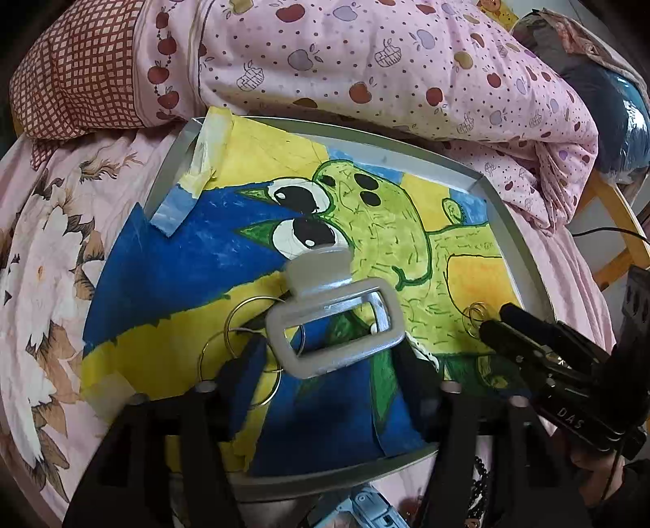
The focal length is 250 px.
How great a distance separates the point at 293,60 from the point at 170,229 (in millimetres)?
148

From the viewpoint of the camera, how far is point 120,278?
80 mm

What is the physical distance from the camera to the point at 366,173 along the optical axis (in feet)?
0.75

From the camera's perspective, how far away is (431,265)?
0.20 m

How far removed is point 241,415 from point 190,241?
112mm

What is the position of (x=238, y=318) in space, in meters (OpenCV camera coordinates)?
(-0.049, 0.025, 0.132)

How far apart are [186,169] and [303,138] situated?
0.11 meters

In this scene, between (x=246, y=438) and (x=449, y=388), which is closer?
(x=449, y=388)

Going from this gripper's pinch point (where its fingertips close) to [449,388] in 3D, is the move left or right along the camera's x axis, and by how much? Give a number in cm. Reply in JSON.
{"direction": "right", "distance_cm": 4.2}

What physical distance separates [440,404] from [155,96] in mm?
260

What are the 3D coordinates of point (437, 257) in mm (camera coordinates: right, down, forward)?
(98, -15, 204)

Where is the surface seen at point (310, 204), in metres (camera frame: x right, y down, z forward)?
(-0.012, -0.054, 0.188)

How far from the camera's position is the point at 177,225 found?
0.412 feet

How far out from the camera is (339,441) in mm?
112

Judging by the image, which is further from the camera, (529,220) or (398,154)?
(529,220)

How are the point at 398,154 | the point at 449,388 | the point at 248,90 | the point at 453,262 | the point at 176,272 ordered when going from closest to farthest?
the point at 449,388
the point at 176,272
the point at 248,90
the point at 453,262
the point at 398,154

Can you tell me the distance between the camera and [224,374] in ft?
0.27

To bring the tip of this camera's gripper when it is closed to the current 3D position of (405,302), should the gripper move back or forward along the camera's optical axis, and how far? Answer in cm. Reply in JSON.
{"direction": "forward", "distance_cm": 3.9}

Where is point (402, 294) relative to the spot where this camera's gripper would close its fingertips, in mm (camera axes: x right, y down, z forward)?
(55, -20, 42)

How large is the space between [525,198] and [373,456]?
0.43 meters

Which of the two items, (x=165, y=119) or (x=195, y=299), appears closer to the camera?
(x=195, y=299)

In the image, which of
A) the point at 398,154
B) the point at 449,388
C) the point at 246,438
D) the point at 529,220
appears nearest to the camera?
the point at 449,388

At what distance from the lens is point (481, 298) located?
0.20 m

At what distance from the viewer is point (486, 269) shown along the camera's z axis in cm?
22.1

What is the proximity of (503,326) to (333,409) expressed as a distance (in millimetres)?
122

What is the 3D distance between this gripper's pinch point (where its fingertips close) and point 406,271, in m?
0.09

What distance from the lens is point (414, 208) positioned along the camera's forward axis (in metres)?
0.23
